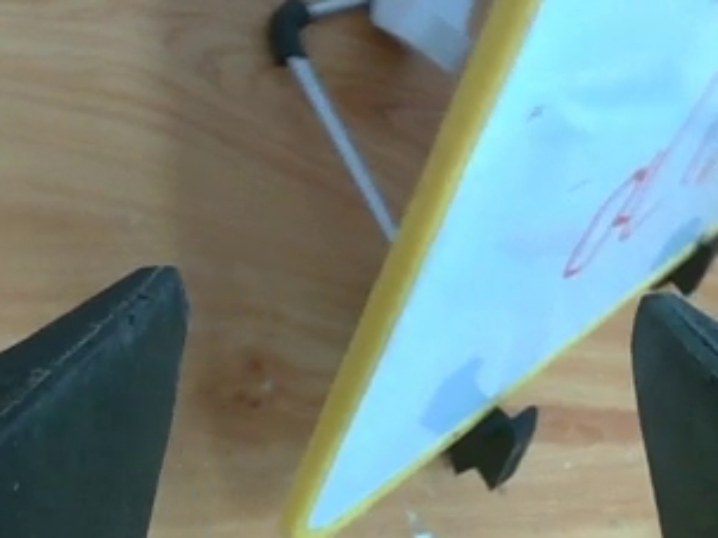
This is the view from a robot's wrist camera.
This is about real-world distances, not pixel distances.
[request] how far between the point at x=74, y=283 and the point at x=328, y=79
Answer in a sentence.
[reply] In the real scene, the point at x=74, y=283 and the point at x=328, y=79 are separated by 12.1 centimeters, point to point.
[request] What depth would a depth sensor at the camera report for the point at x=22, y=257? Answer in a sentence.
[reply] As far as I can tell, the point at x=22, y=257 is 27.0 centimeters from the camera.
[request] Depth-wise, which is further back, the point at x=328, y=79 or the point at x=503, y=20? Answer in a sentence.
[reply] Of the two, the point at x=328, y=79 and the point at x=503, y=20, the farther is the point at x=328, y=79.
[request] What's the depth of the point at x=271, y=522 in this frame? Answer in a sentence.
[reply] The range from the camera to the point at x=271, y=522 is 30.4 centimeters.
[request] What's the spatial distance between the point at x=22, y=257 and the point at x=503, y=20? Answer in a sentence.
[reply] In the real scene, the point at x=22, y=257 and the point at x=503, y=20 are separated by 15.9 centimeters, point to point.
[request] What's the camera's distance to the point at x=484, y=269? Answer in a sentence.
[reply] Along the camera's viewing axis, the point at x=484, y=269 is 22.6 centimeters out.
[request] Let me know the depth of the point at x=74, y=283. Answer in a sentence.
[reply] From the viewpoint of this photo, the point at x=74, y=283 is 27.8 centimeters away.
